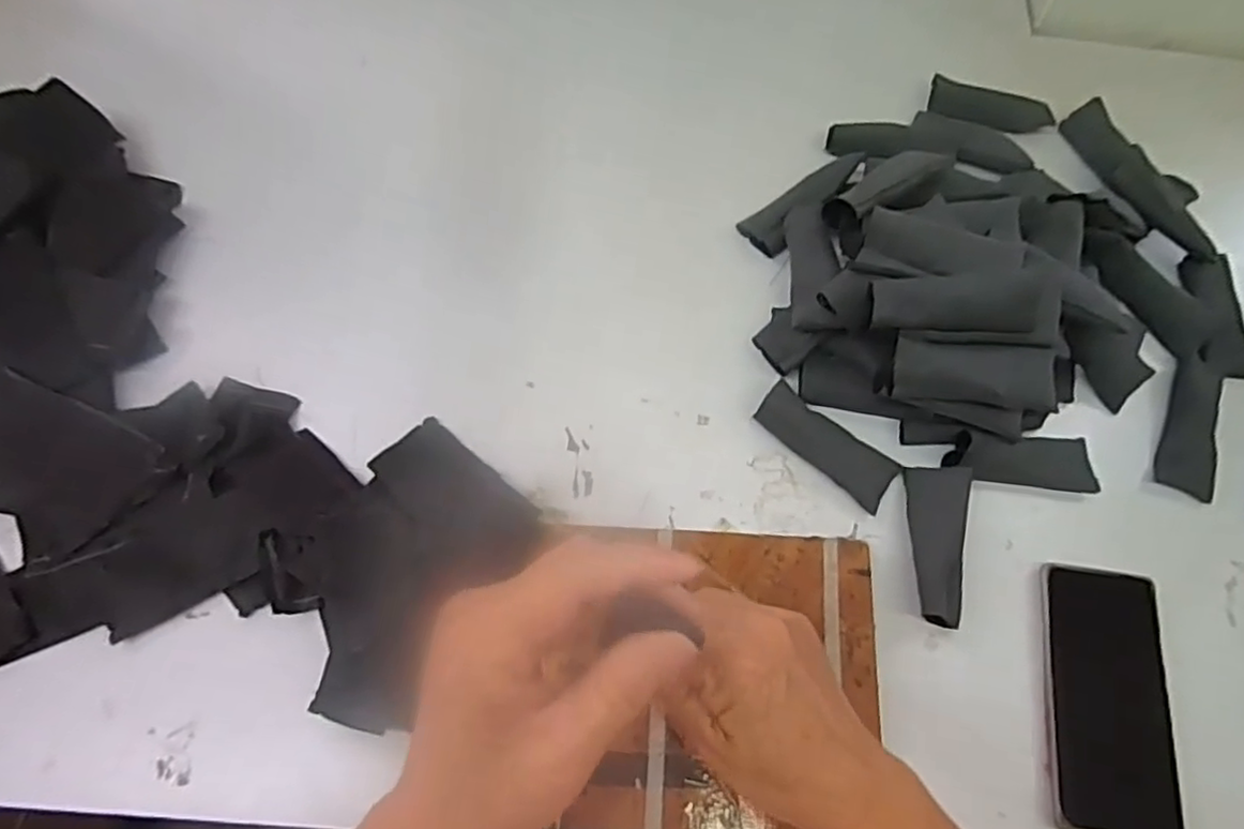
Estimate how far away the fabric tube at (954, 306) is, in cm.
43.3
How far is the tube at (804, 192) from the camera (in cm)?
52.8
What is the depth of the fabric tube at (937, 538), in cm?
46.0
